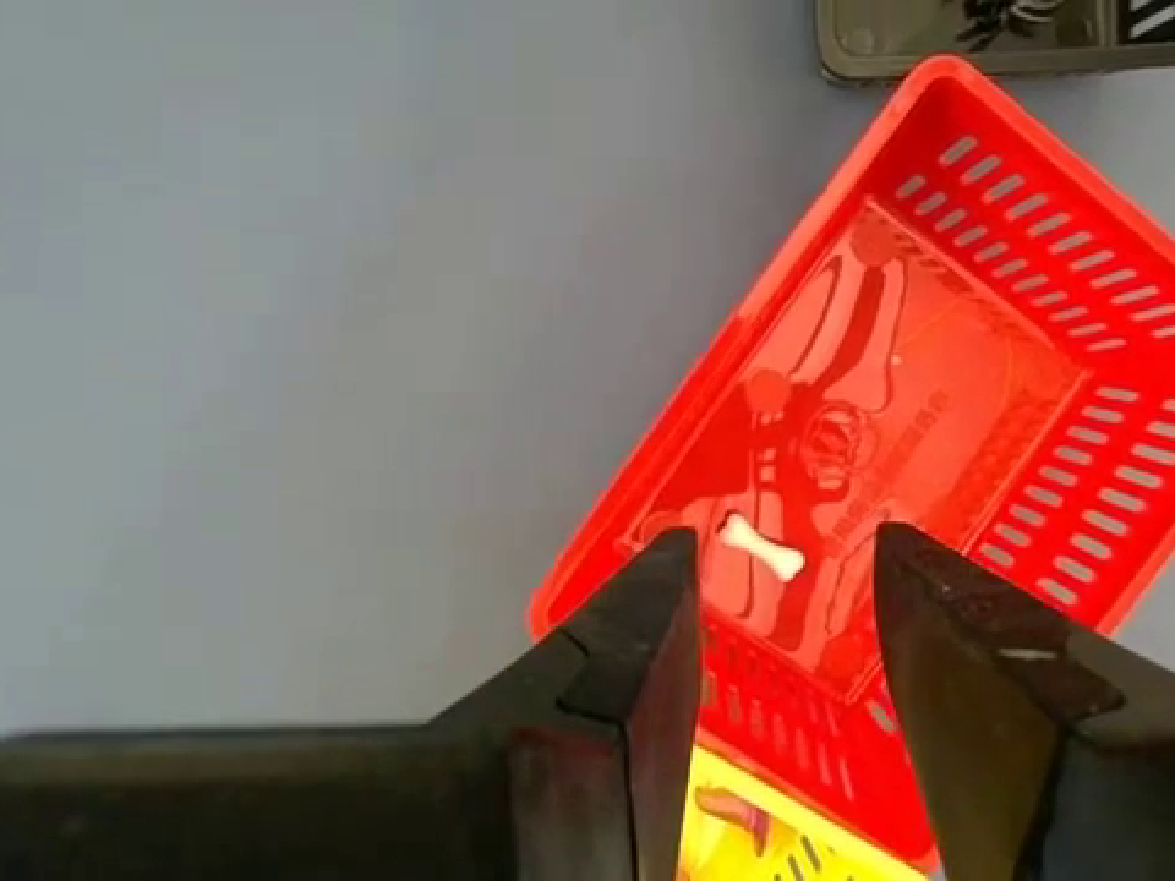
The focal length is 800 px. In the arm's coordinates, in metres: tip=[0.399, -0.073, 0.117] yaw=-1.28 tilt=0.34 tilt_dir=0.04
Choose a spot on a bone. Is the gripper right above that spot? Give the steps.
Bone: at (784, 559)
Where the gripper would land: (708, 493)
Gap right in the picture ≈ 0.021 m
Gap up in the picture ≈ -0.019 m
Picture right, in the arm's axes = (cos(yaw), sin(yaw)) = (cos(-1.28), sin(-1.28)) = (0.287, -0.958)
Picture up, in the arm's axes = (-sin(yaw), cos(yaw)) = (0.958, 0.287)
Move = gap right · picture right + gap up · picture up = 0.021 · (0.287, -0.958) + (-0.019) · (0.958, 0.287) = (-0.012, -0.026) m
New position = tip + move = (0.399, -0.073) + (-0.012, -0.026) = (0.387, -0.099) m
Length of the move = √((-0.012)² + (-0.026)²) = 0.029 m
Lined up (within 0.02 m)? 0.029 ≥ 0.02, so no
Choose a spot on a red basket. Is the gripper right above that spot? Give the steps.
Red basket: at (990, 375)
Where the gripper would land: (708, 493)
Gap right in the picture ≈ 0.082 m
Gap up in the picture ≈ 0.034 m
Picture right, in the arm's axes = (cos(yaw), sin(yaw)) = (cos(-1.28), sin(-1.28)) = (0.287, -0.958)
Picture up, in the arm's axes = (-sin(yaw), cos(yaw)) = (0.958, 0.287)
Move = gap right · picture right + gap up · picture up = 0.082 · (0.287, -0.958) + 0.034 · (0.958, 0.287) = (0.056, -0.069) m
New position = tip + move = (0.399, -0.073) + (0.056, -0.069) = (0.455, -0.142) m
Length of the move = √(0.056² + (-0.069)²) = 0.089 m
Lined up (within 0.02 m)? 0.089 ≥ 0.02, so no
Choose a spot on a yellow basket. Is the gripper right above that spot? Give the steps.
Yellow basket: at (723, 833)
Where the gripper would land: (708, 493)
Gap right in the picture ≈ 0.005 m
Gap up in the picture ≈ -0.102 m
Picture right, in the arm's axes = (cos(yaw), sin(yaw)) = (cos(-1.28), sin(-1.28)) = (0.287, -0.958)
Picture up, in the arm's axes = (-sin(yaw), cos(yaw)) = (0.958, 0.287)
Move = gap right · picture right + gap up · picture up = 0.005 · (0.287, -0.958) + (-0.102) · (0.958, 0.287) = (-0.096, -0.034) m
New position = tip + move = (0.399, -0.073) + (-0.096, -0.034) = (0.303, -0.107) m
Length of the move = √((-0.096)² + (-0.034)²) = 0.102 m
Lined up (within 0.02 m)? 0.102 ≥ 0.02, so no
